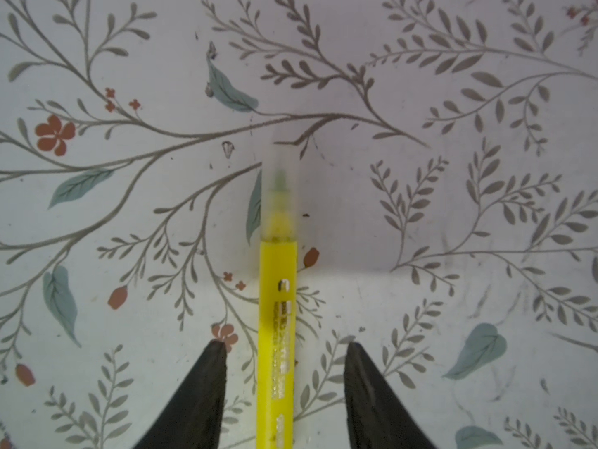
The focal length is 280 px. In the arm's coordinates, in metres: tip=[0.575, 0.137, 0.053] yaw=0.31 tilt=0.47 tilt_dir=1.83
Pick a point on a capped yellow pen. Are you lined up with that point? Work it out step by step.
Capped yellow pen: pixel (276, 323)
Going straight down, the gripper lands at: (281, 335)
Error right in the image ≈ -0.002 m
Error up in the image ≈ 0.005 m
Image right, in the arm's axes = (cos(yaw), sin(yaw)) = (cos(0.31), sin(0.31)) = (0.952, 0.305)
Image up, in the arm's axes = (-sin(yaw), cos(yaw)) = (-0.305, 0.952)
Move = error right × image right + error up × image up = -0.002 × (0.952, 0.305) + 0.005 × (-0.305, 0.952) = (-0.003, 0.004) m
New position = tip + move = (0.575, 0.137) + (-0.003, 0.004) = (0.572, 0.141) m
Length of the move = √((-0.003)² + 0.004²) = 0.005 m
Lined up (within 0.02 m)? 0.005 < 0.02, so yes
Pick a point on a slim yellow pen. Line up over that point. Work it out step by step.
Slim yellow pen: pixel (277, 294)
Going straight down, the gripper lands at: (281, 335)
Error right in the image ≈ -0.001 m
Error up in the image ≈ 0.015 m
Image right, in the arm's axes = (cos(yaw), sin(yaw)) = (cos(0.31), sin(0.31)) = (0.952, 0.305)
Image up, in the arm's axes = (-sin(yaw), cos(yaw)) = (-0.305, 0.952)
Move = error right × image right + error up × image up = -0.001 × (0.952, 0.305) + 0.015 × (-0.305, 0.952) = (-0.006, 0.014) m
New position = tip + move = (0.575, 0.137) + (-0.006, 0.014) = (0.569, 0.151) m
Length of the move = √((-0.006)² + 0.014²) = 0.015 m
Already lined up (within 0.02 m)? 0.015 < 0.02, so yes
